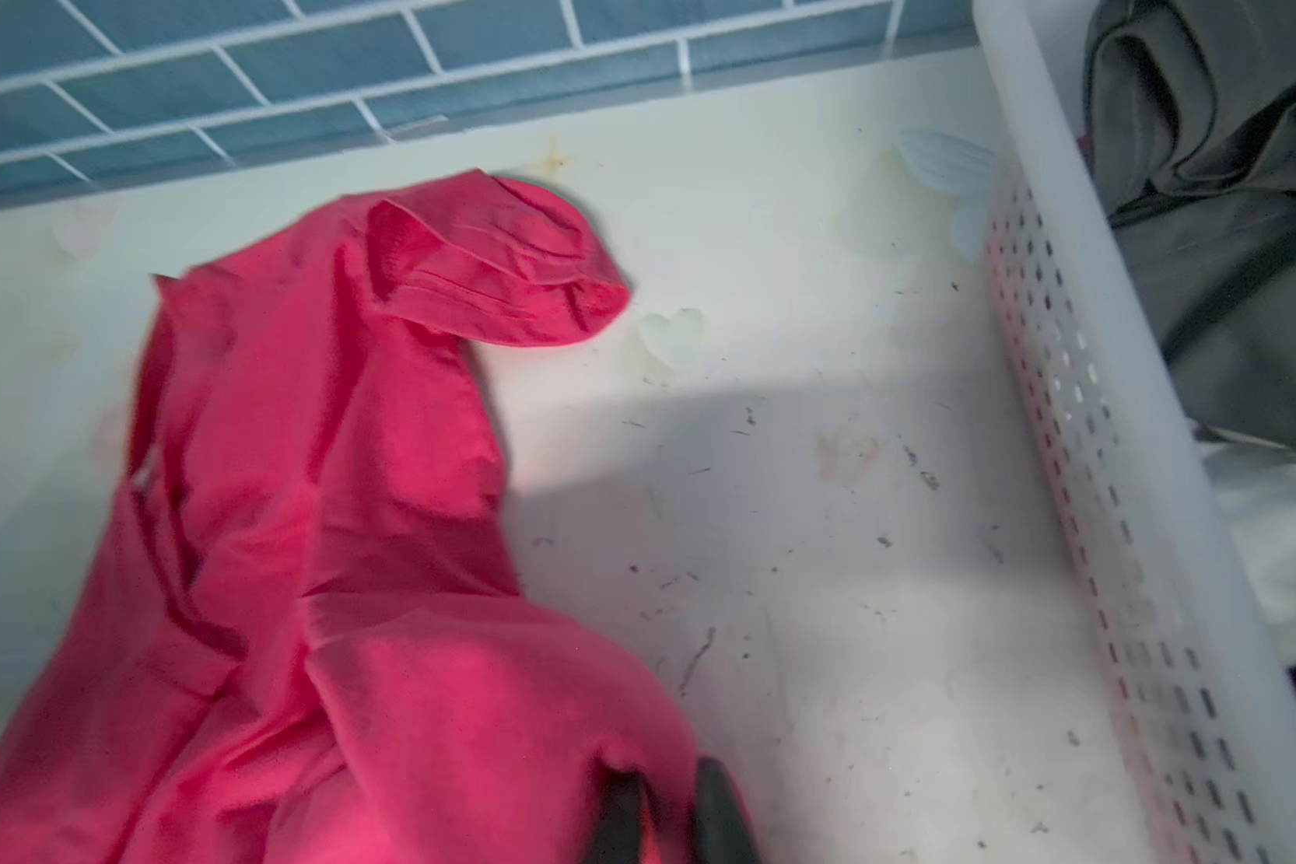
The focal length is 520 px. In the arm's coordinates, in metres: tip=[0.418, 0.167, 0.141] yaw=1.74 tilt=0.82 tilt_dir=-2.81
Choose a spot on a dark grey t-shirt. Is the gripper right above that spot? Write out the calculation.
Dark grey t-shirt: at (1276, 283)
Spot straight below the gripper: (655, 784)
Error right in the picture ≈ 0.173 m
Error up in the picture ≈ 0.116 m
Picture right, in the arm's axes = (cos(yaw), sin(yaw)) = (cos(1.74), sin(1.74)) = (-0.168, 0.986)
Picture up, in the arm's axes = (-sin(yaw), cos(yaw)) = (-0.986, -0.168)
Move = error right × picture right + error up × picture up = 0.173 × (-0.168, 0.986) + 0.116 × (-0.986, -0.168) = (-0.143, 0.151) m
New position = tip + move = (0.418, 0.167) + (-0.143, 0.151) = (0.275, 0.318) m
Length of the move = √((-0.143)² + 0.151²) = 0.208 m
Lined up (within 0.02 m)? 0.208 ≥ 0.02, so no
